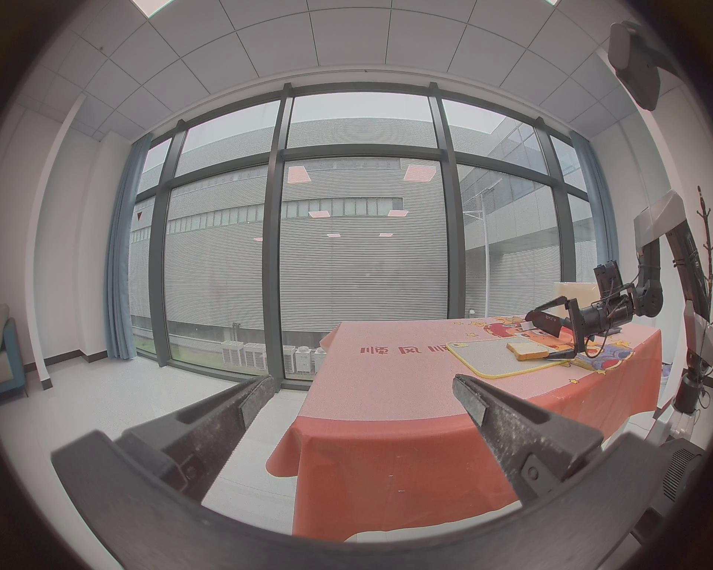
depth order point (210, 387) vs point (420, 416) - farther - point (210, 387)
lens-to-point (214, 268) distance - 1.52 metres
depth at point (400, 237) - 1.51 metres
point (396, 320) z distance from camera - 1.53 metres
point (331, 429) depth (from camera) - 0.19 metres
